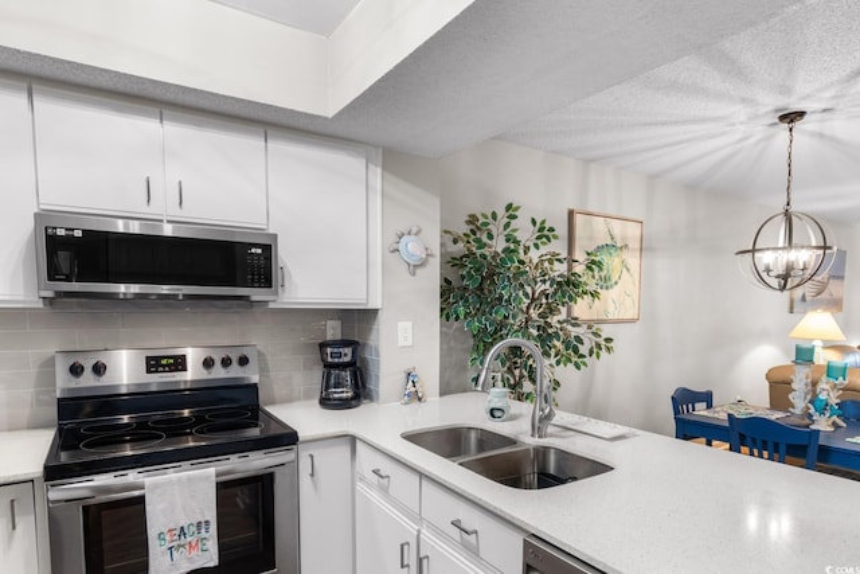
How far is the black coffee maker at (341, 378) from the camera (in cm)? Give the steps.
Endpoints: (341, 339), (342, 409)
True size ≈ 34.3 cm
Apparent size = √((342 − 341)² + (409 − 339)²) = 70 px
Focal length ≈ 470 px
Depth = focal length × true size / apparent size = 470 × 34.3 / 70 = 230.3 cm
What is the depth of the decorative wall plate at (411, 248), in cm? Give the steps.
Endpoints: (398, 231), (426, 264)
True size ≈ 22.1 cm
Apparent size = √((426 − 398)² + (264 − 231)²) = 43 px
Depth = focal length × true size / apparent size = 470 × 22.1 / 43 = 241.6 cm
